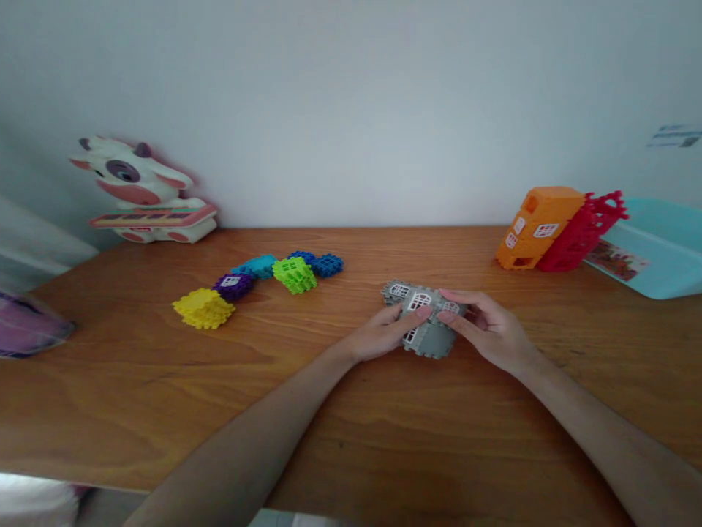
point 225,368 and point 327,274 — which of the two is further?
point 327,274

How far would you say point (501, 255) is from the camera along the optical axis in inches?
17.02

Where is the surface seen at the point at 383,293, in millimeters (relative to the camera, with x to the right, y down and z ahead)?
(58, 69, 393)

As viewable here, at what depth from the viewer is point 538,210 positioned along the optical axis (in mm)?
316

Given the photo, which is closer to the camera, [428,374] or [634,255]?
[428,374]

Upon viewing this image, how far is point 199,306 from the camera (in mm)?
363

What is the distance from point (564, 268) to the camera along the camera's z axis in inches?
15.48

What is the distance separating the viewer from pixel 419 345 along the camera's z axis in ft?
0.845

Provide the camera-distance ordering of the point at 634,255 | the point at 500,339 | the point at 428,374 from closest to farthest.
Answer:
the point at 500,339 < the point at 428,374 < the point at 634,255

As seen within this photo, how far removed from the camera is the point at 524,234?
35.2 centimetres

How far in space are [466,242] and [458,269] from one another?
11.3 cm

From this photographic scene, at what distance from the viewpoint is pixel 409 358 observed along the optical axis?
0.306 metres

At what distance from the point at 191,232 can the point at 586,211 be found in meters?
0.818

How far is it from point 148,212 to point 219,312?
458mm

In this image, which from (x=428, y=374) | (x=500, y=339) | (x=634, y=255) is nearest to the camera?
(x=500, y=339)

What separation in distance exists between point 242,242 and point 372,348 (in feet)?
1.709

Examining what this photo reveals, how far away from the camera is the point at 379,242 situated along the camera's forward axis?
55.2 centimetres

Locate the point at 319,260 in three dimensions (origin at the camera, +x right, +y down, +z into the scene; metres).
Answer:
(-0.064, -0.009, 0.477)

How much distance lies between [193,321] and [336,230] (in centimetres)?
39.2

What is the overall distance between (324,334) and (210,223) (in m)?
0.545

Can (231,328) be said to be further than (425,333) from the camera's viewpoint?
Yes

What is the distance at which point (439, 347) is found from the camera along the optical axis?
0.880 feet

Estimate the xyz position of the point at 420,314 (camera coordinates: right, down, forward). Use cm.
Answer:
(8.3, 7.9, 26.5)
